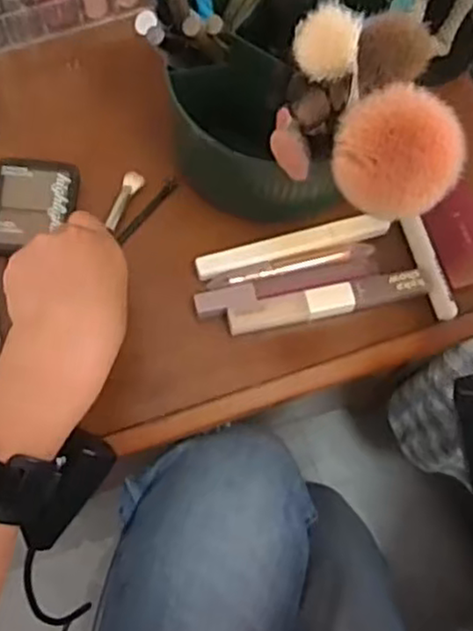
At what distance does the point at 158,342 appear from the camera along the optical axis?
0.461 metres

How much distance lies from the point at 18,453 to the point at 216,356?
0.157 m

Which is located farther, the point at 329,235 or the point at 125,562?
the point at 125,562

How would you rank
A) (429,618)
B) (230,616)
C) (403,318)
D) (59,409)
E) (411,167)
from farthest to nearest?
(429,618) → (230,616) → (403,318) → (59,409) → (411,167)

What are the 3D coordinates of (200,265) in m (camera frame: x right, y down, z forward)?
(-0.024, -0.033, 0.464)

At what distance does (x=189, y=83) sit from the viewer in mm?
427

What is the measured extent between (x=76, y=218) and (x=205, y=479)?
0.785 feet

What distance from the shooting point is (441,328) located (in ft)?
1.557

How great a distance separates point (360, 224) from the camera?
48.4 cm

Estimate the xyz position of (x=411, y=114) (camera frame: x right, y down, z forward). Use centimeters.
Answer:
(7.5, -8.6, 31.3)

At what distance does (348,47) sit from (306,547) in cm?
42.0

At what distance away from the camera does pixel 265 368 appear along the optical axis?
18.19 inches

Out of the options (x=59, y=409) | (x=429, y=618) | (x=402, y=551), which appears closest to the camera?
(x=59, y=409)

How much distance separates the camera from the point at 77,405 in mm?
363

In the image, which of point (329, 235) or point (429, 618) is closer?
point (329, 235)

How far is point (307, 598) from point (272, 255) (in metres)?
0.408

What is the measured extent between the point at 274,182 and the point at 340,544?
0.441 m

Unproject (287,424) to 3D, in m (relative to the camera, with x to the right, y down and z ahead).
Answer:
(0.070, 0.151, 0.959)

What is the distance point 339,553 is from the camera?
737 mm

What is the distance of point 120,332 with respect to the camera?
15.55 inches

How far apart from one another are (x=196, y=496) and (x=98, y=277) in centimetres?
24.5

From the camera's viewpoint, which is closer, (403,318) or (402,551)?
(403,318)

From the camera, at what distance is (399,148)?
0.316 metres
